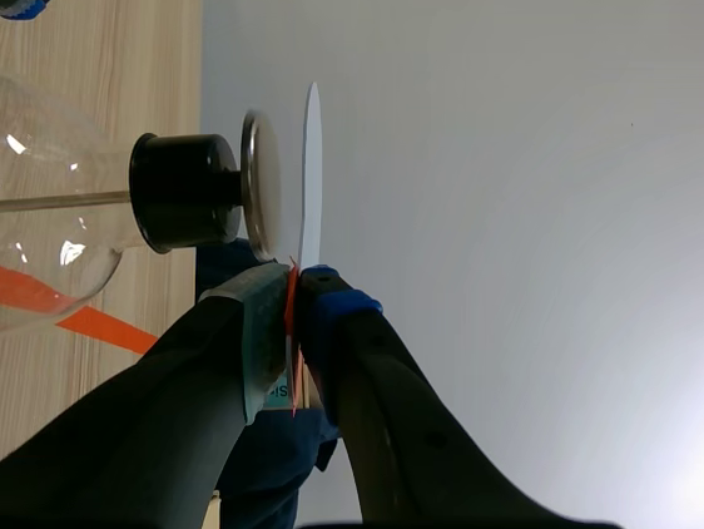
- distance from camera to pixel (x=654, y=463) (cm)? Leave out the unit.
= 126.9
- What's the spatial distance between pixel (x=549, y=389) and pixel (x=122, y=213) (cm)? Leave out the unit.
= 116.4
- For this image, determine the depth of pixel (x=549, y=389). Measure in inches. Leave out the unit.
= 45.2
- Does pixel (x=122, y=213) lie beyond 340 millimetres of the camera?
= no
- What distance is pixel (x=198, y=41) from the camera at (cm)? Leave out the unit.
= 60.9
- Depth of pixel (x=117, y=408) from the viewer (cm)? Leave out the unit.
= 6.8
